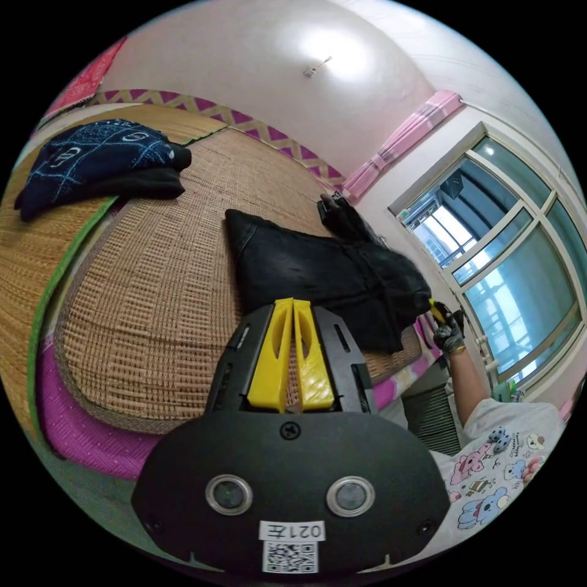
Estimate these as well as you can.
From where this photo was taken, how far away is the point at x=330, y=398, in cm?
Looking through the camera, the point at x=330, y=398 is about 6.1 centimetres away.

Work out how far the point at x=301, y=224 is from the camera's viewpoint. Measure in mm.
The range from the camera to the point at x=301, y=224 is 454 millimetres.

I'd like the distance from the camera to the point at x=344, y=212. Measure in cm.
The distance from the camera to the point at x=344, y=212 is 56.3 centimetres.

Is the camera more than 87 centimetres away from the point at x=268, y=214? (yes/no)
No

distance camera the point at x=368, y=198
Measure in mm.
Looking through the camera, the point at x=368, y=198 is about 1642 millimetres away.

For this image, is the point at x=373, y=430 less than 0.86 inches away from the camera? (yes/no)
No

